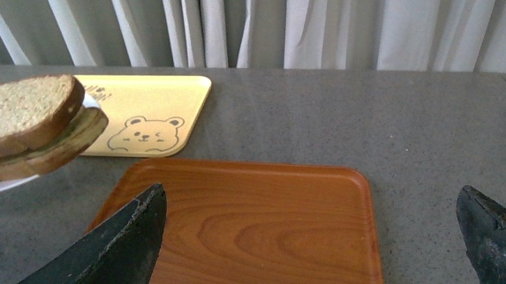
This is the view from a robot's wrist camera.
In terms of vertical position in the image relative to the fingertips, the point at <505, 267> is further down.
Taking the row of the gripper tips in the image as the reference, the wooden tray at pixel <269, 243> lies below it.
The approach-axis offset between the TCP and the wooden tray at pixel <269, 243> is 6.9 inches.
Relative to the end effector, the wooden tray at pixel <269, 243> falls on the left.
